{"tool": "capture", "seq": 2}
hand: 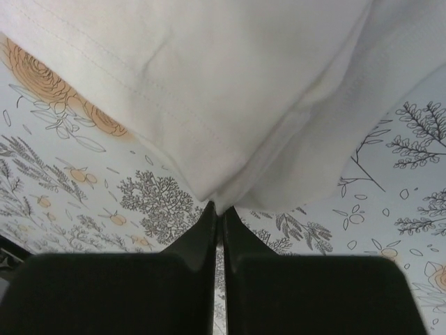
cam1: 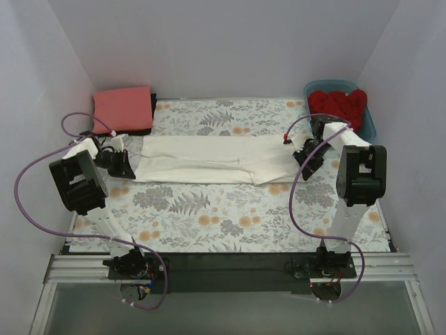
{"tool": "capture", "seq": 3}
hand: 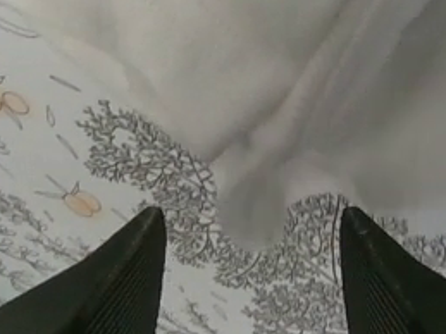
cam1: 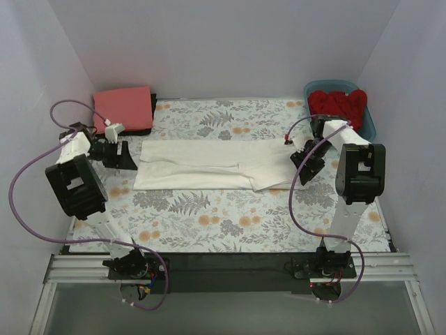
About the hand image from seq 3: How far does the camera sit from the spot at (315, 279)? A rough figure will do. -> about 209 mm
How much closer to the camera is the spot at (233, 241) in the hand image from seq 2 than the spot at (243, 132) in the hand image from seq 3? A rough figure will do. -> 48 mm
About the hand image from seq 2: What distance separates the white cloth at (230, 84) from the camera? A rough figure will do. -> about 125 mm
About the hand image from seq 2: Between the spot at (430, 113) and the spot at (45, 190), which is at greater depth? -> the spot at (45, 190)
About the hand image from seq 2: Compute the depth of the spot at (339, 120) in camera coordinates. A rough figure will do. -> about 126 mm
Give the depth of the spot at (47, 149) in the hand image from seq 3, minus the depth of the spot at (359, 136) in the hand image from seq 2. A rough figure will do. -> 83 mm
